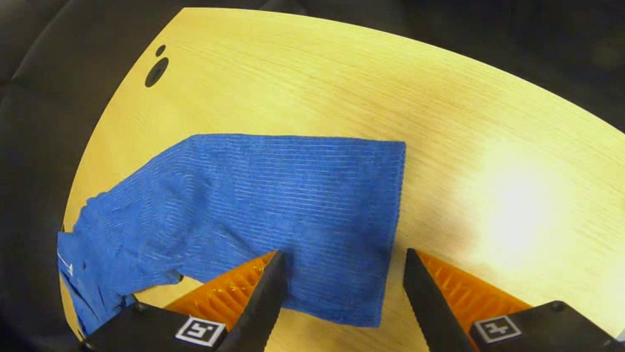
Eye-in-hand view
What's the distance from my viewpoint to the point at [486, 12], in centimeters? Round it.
approx. 37 cm
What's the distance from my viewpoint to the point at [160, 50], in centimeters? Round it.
approx. 36 cm
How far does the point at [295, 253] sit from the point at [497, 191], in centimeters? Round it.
approx. 12 cm
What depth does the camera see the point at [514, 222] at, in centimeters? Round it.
approx. 12 cm
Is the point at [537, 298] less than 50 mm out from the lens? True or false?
false
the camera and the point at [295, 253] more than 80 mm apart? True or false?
true
